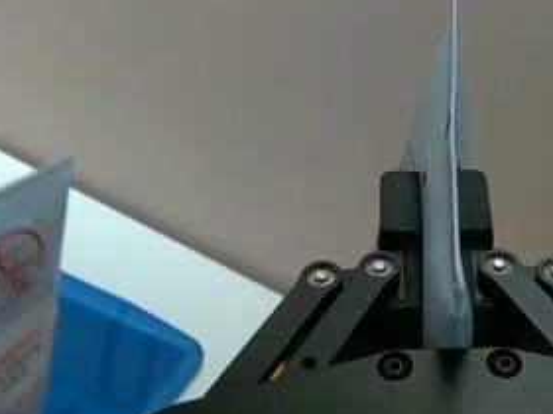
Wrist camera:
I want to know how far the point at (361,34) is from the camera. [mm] Around 414 mm.
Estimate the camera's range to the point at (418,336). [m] The point at (418,336) sits about 0.147 m away.
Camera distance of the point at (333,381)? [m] The camera is 0.118 m from the point at (333,381).
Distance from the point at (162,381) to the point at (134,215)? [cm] 18.8 cm
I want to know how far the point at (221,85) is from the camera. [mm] 479 mm from the camera.
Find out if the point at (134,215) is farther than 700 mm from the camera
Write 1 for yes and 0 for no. 0
